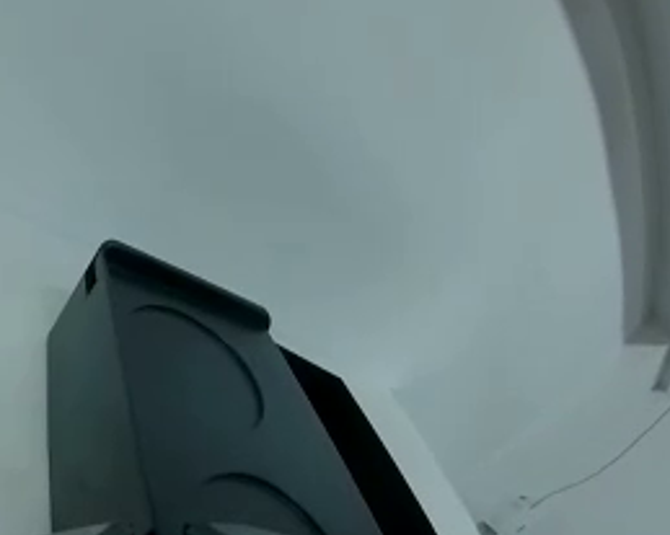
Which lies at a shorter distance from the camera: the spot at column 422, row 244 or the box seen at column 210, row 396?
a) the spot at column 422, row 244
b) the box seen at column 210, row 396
b)
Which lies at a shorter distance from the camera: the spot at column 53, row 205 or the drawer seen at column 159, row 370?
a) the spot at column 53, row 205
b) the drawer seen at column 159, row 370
b)
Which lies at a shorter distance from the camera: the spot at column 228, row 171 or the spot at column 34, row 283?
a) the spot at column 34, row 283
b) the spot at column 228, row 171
a)
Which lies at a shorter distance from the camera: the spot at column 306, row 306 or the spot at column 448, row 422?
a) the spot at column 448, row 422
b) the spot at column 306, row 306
b)
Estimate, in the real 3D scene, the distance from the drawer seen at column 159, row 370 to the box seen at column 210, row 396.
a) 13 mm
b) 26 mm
b)
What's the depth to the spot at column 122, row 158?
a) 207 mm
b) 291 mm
b)
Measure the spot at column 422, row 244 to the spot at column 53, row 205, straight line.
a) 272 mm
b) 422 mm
b)
